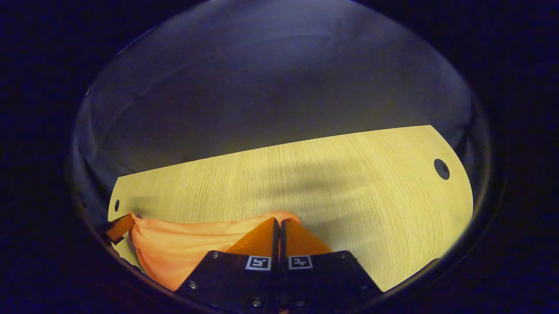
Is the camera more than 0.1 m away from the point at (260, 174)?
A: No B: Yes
B
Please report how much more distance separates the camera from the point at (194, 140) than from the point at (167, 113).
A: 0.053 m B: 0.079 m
B
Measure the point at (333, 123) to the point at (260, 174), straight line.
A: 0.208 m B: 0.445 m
A
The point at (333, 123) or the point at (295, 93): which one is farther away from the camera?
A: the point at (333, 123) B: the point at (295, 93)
A
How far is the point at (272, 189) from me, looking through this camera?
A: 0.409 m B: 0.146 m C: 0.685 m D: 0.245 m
D
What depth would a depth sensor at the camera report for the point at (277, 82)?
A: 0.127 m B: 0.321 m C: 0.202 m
C
